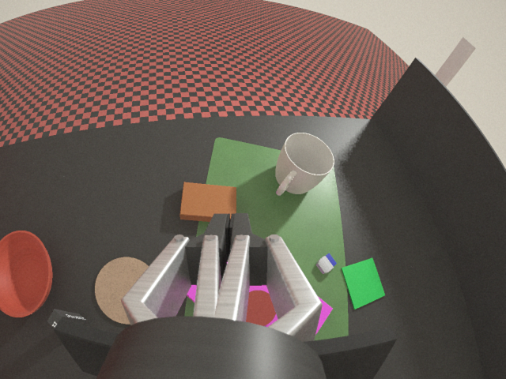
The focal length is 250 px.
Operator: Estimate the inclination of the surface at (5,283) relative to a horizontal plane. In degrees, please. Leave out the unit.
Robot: 49
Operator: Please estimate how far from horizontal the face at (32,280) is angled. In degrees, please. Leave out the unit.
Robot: 0
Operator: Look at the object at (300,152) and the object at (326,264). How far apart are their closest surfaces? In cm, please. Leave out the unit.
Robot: 12.0
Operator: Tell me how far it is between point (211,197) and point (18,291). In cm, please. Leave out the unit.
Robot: 36.4
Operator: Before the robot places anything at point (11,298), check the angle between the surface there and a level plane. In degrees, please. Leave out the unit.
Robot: 49
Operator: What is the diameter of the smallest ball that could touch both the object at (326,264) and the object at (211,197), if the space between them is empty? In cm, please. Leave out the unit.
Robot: 15.3
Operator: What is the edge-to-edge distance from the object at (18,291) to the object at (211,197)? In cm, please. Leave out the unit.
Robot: 21.2
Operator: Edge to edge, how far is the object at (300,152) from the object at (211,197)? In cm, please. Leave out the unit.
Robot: 6.7
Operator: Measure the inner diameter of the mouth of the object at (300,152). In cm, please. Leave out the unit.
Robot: 9.2
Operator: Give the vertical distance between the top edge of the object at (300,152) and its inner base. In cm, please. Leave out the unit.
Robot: 7.6
